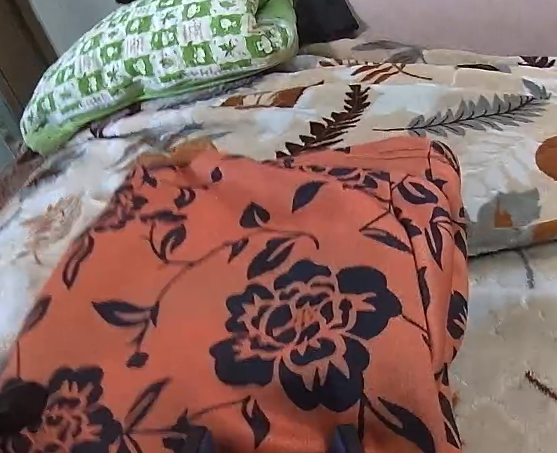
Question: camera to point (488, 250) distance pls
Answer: 21.8 cm.

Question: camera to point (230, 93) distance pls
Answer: 57.4 cm.

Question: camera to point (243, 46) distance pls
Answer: 51.5 cm.

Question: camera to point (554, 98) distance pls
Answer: 38.4 cm.

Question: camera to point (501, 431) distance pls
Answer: 13.5 cm.

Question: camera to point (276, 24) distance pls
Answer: 54.2 cm.

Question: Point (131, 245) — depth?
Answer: 21.2 cm.

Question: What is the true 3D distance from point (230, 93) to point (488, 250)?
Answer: 46.1 cm.

